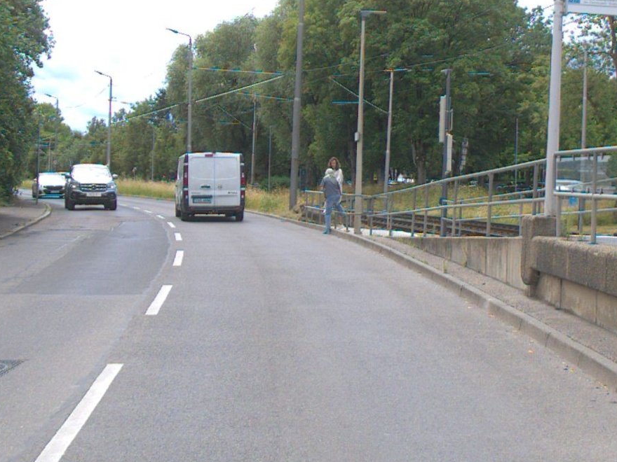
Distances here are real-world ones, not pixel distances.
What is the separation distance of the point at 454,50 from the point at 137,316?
193 ft

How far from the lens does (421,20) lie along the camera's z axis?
69288 mm

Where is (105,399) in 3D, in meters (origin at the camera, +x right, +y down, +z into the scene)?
(-1.37, 1.09, 7.78)

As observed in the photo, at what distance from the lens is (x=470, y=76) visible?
68809mm

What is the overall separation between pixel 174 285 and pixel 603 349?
24.2 ft

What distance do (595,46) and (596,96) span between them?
2502mm

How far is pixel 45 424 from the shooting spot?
22.9 ft

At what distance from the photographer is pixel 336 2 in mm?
77186

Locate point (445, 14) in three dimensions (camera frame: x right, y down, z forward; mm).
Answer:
(8951, -13483, 72969)

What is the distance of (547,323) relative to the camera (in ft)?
34.9

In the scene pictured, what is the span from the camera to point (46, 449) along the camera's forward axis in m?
6.34

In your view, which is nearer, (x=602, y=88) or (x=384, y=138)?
(x=602, y=88)

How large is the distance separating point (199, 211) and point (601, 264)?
23075mm

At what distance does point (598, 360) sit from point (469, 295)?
4993 millimetres

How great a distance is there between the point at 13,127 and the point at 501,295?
1969cm

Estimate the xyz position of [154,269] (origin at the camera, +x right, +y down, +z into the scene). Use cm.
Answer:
(-235, 56, 1745)

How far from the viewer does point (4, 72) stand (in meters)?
26.0

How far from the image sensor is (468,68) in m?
66.5

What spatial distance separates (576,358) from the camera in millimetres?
9241
